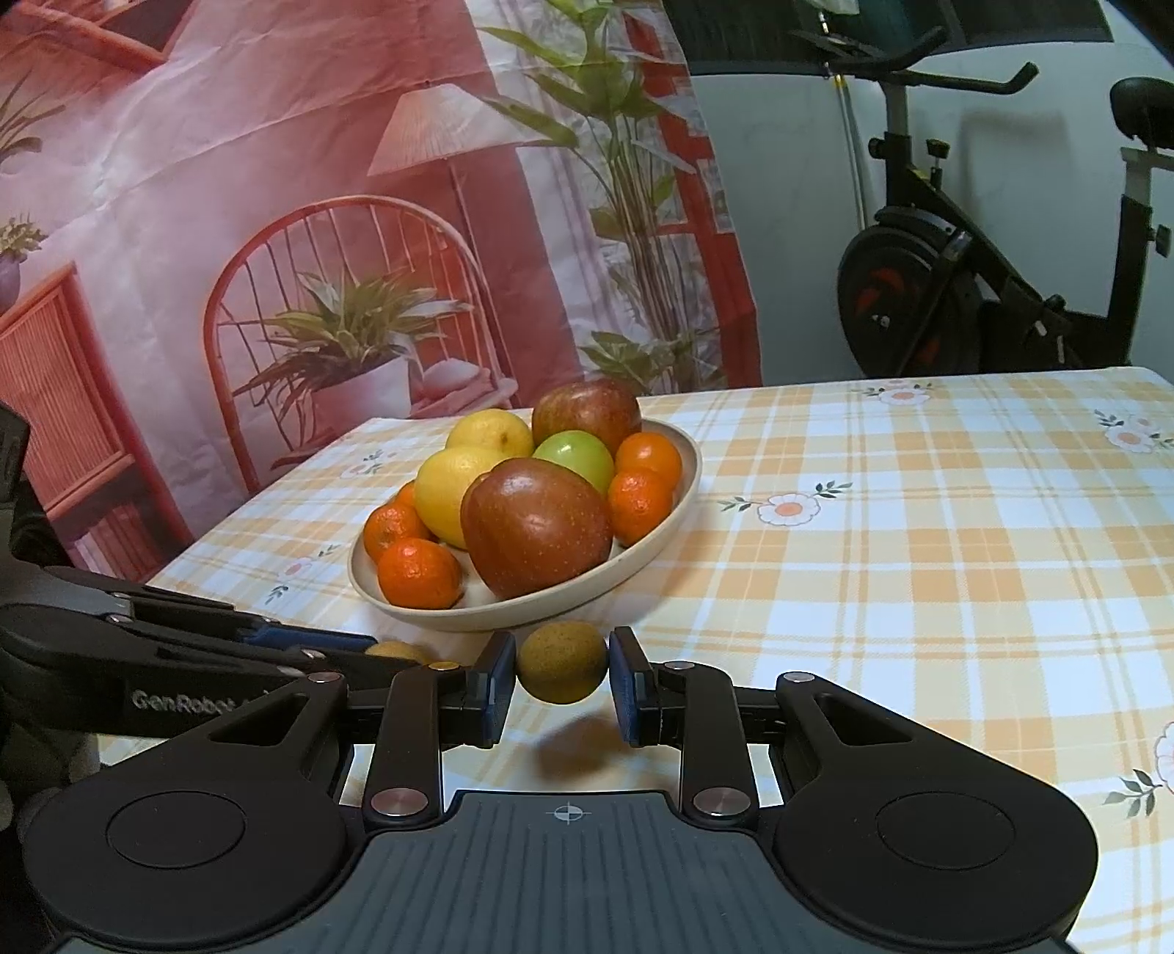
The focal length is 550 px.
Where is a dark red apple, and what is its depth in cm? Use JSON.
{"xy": [536, 525], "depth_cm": 20.8}
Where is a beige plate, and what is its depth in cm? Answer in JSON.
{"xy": [478, 610], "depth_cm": 20.9}
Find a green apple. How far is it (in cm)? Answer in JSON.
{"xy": [580, 452], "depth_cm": 27.1}
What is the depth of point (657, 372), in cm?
91.9
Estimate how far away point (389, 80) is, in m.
0.567
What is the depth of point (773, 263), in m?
1.274
